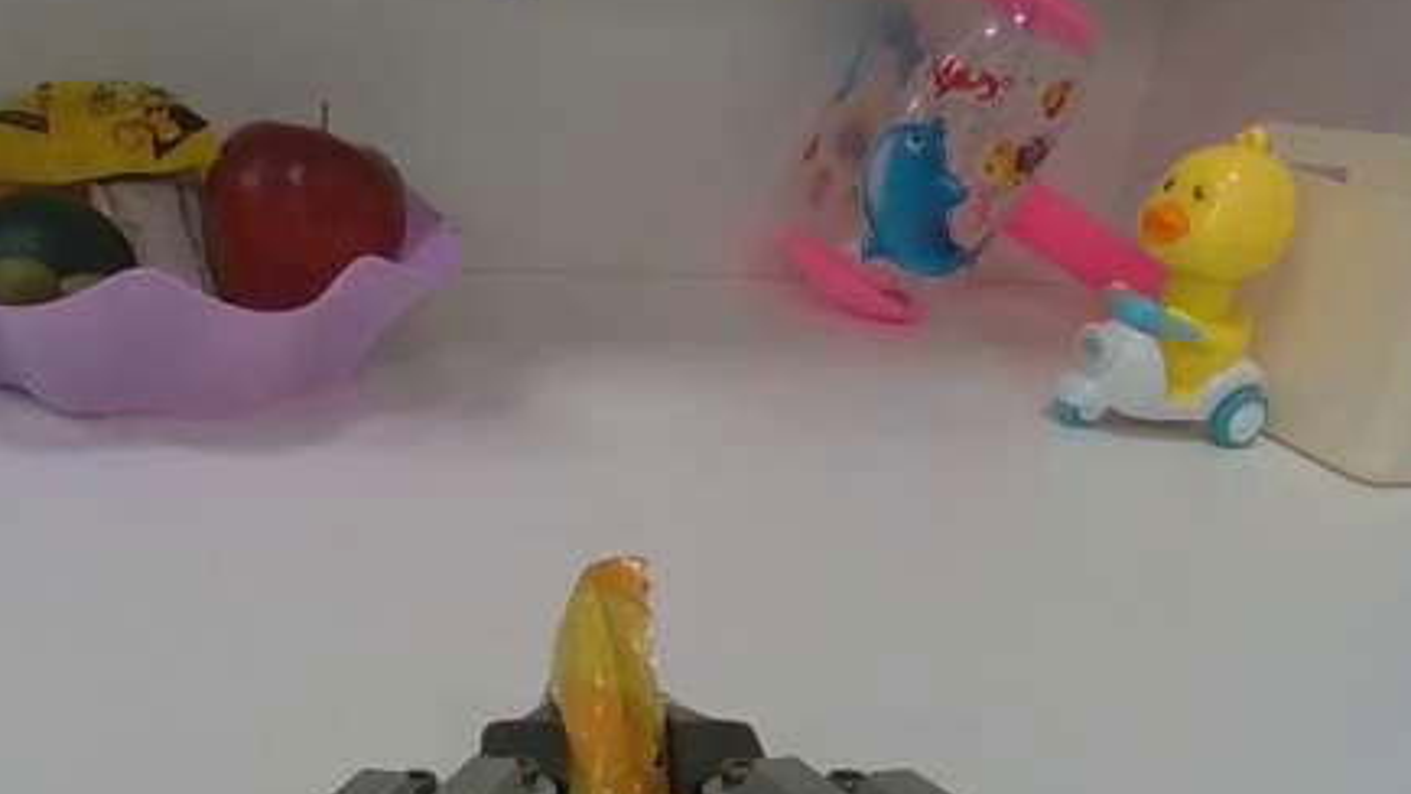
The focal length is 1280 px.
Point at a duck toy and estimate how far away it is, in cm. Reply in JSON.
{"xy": [1162, 362], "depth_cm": 50.8}
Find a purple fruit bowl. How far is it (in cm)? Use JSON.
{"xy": [134, 346], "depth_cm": 38.6}
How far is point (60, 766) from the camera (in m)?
0.263
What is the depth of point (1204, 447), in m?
0.517
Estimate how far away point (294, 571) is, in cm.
34.6
